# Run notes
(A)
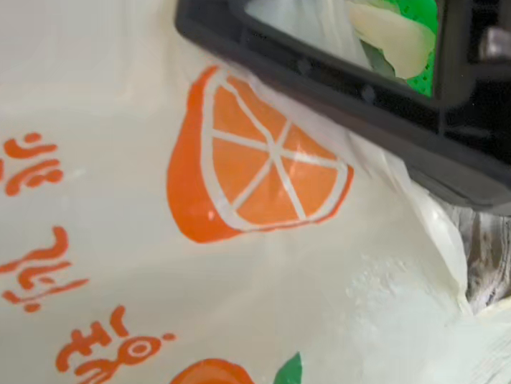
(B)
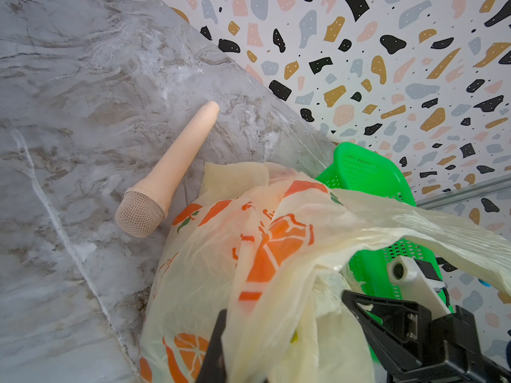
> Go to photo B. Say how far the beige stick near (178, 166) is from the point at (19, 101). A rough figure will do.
17 centimetres.
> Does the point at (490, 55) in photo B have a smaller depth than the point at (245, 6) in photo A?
No.
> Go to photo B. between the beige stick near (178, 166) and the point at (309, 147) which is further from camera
The point at (309, 147).
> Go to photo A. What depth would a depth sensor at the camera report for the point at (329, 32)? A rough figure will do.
11 centimetres.
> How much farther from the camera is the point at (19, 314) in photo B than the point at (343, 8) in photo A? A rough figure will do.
5 centimetres.
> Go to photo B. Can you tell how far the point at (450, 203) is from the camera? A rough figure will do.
78 centimetres.
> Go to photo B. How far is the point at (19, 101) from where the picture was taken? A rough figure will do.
21 centimetres.
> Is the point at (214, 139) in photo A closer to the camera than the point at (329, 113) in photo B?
Yes.
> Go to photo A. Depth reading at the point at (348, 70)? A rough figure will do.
9 centimetres.
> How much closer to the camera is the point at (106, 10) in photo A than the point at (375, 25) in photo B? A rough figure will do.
30 centimetres.
